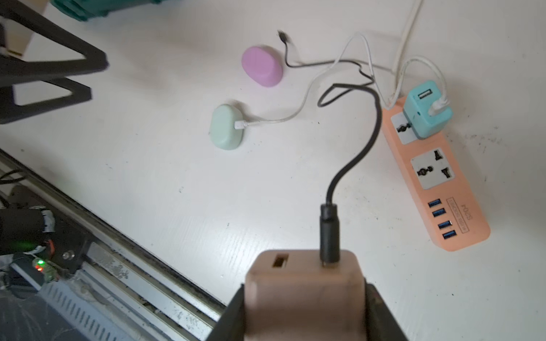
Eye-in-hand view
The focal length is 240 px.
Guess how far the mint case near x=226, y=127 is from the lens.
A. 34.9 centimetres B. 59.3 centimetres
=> A
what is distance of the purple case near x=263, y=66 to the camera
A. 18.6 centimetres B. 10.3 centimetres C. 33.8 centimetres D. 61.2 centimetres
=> C
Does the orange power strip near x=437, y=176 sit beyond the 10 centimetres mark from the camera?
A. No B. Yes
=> B
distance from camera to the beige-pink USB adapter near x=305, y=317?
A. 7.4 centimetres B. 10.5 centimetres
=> A
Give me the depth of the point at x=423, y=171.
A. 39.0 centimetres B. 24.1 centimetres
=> B
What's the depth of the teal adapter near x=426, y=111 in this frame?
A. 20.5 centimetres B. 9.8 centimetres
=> A
